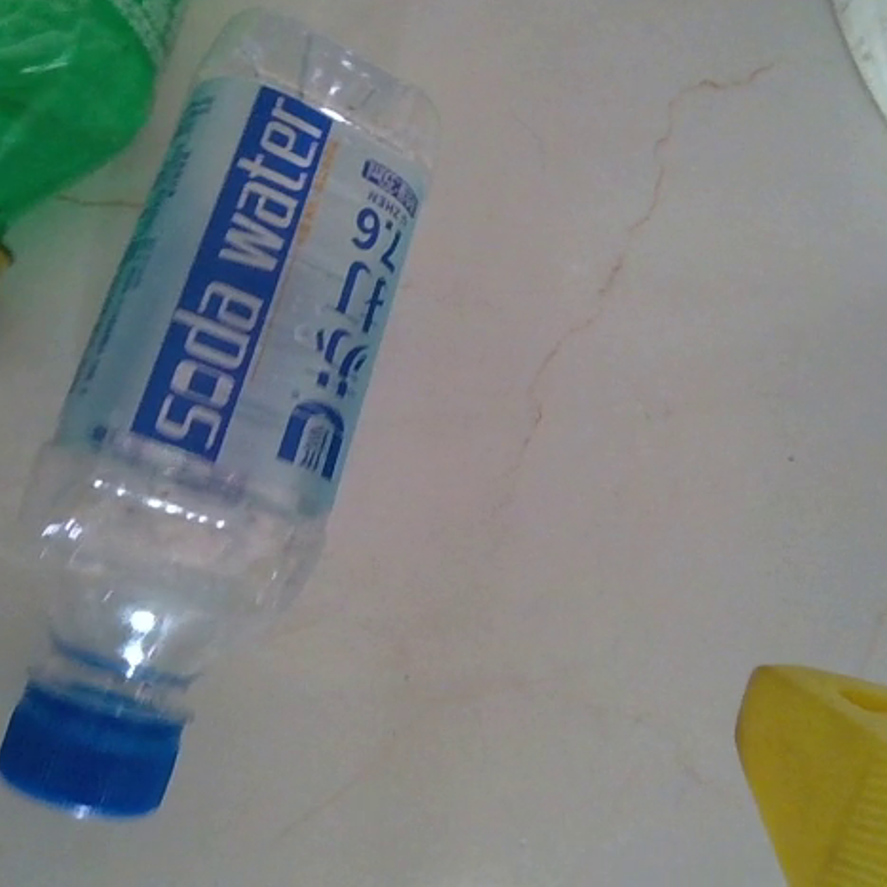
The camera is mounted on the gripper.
Compared with the fingertips, the blue label located at (221,318) sits off to the side by 25mm to the left.
The approach depth from the fingertips to the blue label located at (221,318) is about 62mm.
The alignment correction needed for the green bottle located at (4,84) in the tool frame is 66mm to the left and 70mm up.
